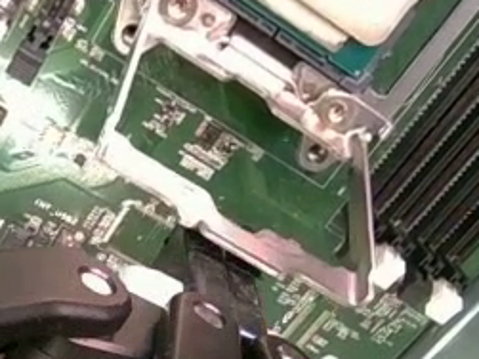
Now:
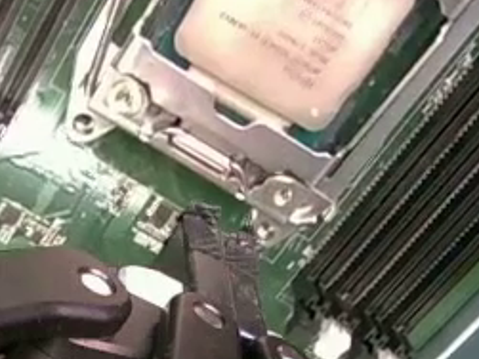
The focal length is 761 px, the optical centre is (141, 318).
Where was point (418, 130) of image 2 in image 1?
out of view
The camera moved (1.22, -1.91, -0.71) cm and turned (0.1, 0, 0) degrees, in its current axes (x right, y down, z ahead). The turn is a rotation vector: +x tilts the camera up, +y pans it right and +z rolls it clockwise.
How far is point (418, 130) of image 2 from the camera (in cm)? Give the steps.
Same point in image 1: out of view, so can't triangulate
Depth by eye ≈ 18.8 cm
